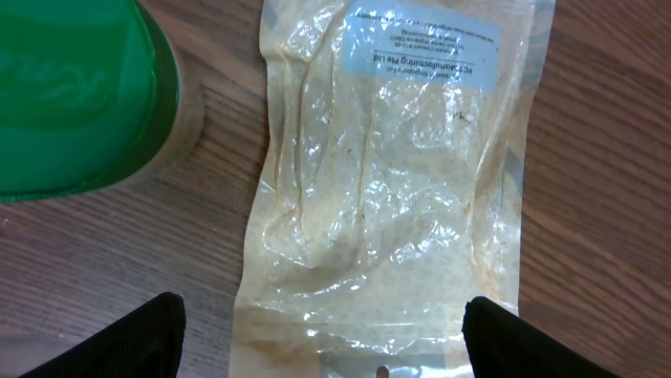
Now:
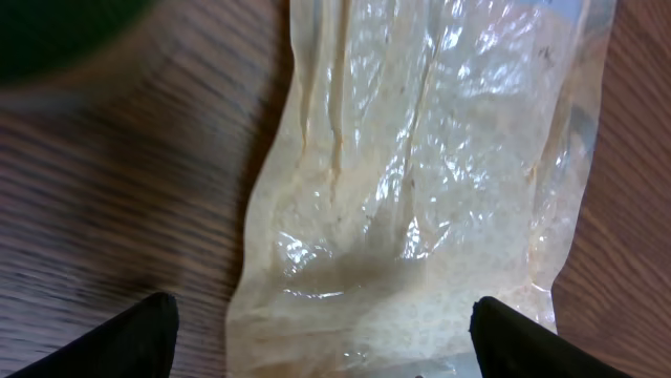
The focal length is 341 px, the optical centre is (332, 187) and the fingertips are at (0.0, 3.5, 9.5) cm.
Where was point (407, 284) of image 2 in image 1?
[362, 291]
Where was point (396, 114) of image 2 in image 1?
[347, 168]
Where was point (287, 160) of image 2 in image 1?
[268, 202]
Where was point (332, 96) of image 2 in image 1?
[295, 160]
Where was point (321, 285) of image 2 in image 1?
[299, 288]
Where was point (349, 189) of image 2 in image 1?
[312, 221]
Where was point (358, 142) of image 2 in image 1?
[314, 189]
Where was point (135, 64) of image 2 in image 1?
[180, 149]
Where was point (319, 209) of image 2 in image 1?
[293, 235]
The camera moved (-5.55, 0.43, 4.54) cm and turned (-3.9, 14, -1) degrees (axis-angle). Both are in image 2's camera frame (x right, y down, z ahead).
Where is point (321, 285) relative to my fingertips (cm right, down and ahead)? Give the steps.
Same point in image 1: (299, 288)
Lens distortion: small
Corrected for the turn = (299, 288) rotated by (3.9, -14, 1) degrees = (211, 267)
Parallax in x = 211 - 321 = -110 px
Pixels from centre = 211 - 332 = -121 px
Depth = (focal length * move right - pixels from centre * move ahead) / parallax = (341 * (-5.55) - (-121) * 4.54) / (-110) = (-1892.55 - (-549.34)) / (-110) = -1343.21 / (-110) = 12.2 cm
Right of the camera = (x - centre x) * depth / focal length = (321 - 332) * 12.2 / 341 = -0.4 cm
Down from the camera = (y - centre y) * depth / focal length = (285 - 187) * 12.2 / 341 = 3.5 cm
From the fingertips = (right, down, depth) - fingertips = (-0.4, 3.5, 12.2) - (0.0, 3.5, 9.5) = (-0.4, 0.0, 2.7) cm
Between the fingers? no
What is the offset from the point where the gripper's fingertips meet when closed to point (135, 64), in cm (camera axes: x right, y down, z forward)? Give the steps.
Same point in image 1: (180, 149)
Lens distortion: small
Corrected for the turn = (180, 149) rotated by (3.9, -14, 1) degrees = (64, 113)
Parallax in x = 64 - 135 = -71 px
Pixels from centre = 64 - 332 = -268 px
Depth = (focal length * move right - pixels from centre * move ahead) / parallax = (341 * (-5.55) - (-268) * 4.54) / (-71) = (-1892.55 - (-1216.72)) / (-71) = -675.83 / (-71) = 9.5 cm
Right of the camera = (x - centre x) * depth / focal length = (135 - 332) * 9.5 / 341 = -5.5 cm
Down from the camera = (y - centre y) * depth / focal length = (64 - 187) * 9.5 / 341 = -3.4 cm
From the fingertips = (right, down, depth) - fingertips = (-5.5, -3.4, 9.5) - (0.0, 3.5, 9.5) = (-5.5, -6.9, 0.0) cm
Between the fingers? no
